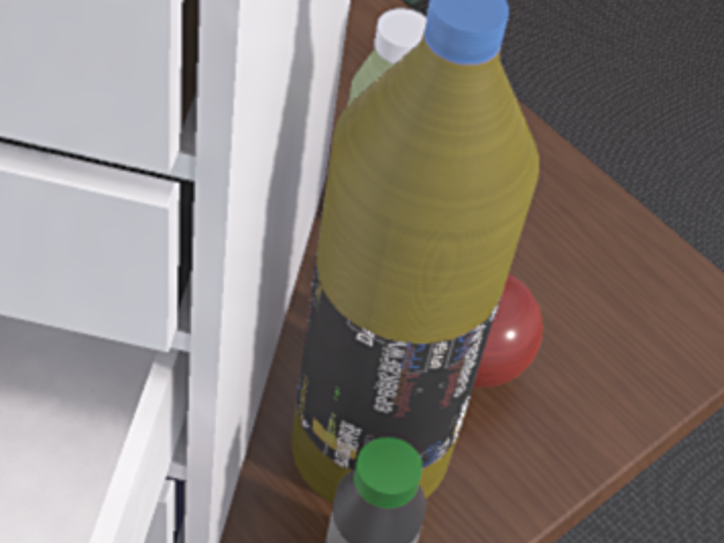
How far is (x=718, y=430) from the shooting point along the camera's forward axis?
77.42 inches

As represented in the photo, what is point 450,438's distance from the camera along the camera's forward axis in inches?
28.43

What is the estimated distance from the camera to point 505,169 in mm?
572

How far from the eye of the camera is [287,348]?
81.2 cm

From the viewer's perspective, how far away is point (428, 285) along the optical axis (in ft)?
1.96

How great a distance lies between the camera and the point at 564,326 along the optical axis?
2.776ft

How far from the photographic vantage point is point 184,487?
695mm

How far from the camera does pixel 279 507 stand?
74.6 cm

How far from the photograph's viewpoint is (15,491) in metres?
0.61
